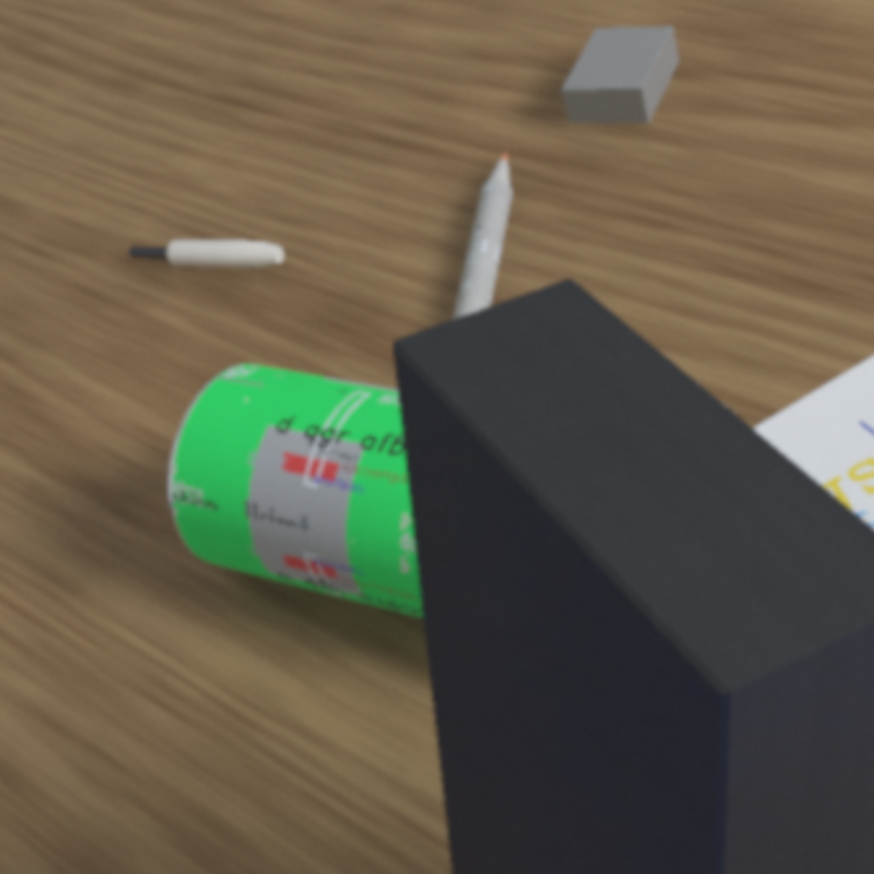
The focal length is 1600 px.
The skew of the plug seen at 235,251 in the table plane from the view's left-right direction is 20 deg.
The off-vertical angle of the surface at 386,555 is 22 deg.
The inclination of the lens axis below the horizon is 41 deg.
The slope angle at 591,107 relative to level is 90 deg.
